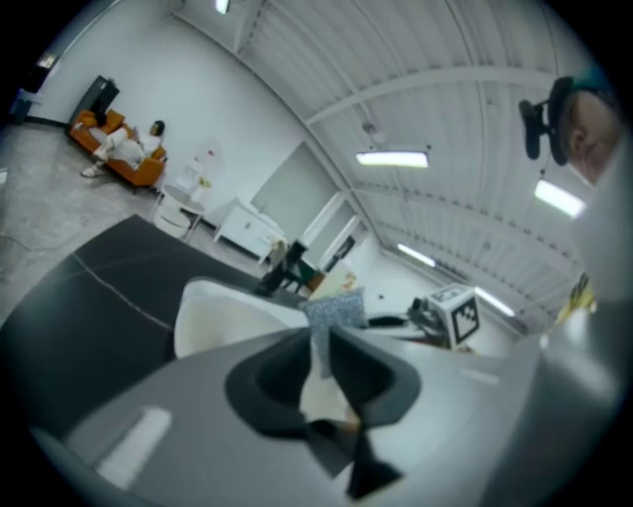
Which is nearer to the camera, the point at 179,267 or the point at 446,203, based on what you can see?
the point at 179,267

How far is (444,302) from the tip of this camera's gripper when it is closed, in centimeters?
16.8

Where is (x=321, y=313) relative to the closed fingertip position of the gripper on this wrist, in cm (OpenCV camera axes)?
(-0.3, 2.5, 7.6)

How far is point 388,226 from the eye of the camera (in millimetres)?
4246

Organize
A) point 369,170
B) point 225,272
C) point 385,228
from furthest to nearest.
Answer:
point 385,228 → point 369,170 → point 225,272

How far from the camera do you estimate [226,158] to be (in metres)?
1.957

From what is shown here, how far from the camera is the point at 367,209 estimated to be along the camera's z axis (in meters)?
4.055

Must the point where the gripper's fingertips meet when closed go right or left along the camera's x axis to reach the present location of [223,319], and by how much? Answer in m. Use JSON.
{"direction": "left", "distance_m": 0.209}

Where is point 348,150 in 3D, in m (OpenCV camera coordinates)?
(0.595, -2.028, 2.548)

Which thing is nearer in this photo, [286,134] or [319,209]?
[286,134]

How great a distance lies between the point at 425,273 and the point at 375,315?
4698mm

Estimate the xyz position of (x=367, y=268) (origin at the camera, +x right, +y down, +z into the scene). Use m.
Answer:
(1.707, 0.543, 5.010)

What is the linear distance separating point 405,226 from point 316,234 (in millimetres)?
2341

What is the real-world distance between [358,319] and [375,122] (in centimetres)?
252.1

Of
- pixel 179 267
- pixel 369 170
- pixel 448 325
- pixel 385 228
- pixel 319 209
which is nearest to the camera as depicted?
pixel 448 325

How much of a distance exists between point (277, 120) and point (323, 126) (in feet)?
2.827

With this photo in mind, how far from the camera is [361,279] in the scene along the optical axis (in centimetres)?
490.2

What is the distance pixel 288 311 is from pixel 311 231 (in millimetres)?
3213

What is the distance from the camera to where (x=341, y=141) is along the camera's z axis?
241.7cm

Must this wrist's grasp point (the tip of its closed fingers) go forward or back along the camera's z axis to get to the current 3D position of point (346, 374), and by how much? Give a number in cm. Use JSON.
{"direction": "back", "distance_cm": 3.0}

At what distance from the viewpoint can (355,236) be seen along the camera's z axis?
4.535 m

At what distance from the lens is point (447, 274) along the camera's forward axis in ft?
10.943

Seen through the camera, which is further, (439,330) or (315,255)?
(315,255)

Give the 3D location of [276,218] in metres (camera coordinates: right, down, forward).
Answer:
(-0.865, -0.723, 2.968)

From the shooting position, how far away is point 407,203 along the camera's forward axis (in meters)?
2.675

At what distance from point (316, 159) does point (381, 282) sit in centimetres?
405.1

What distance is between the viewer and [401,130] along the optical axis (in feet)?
4.848
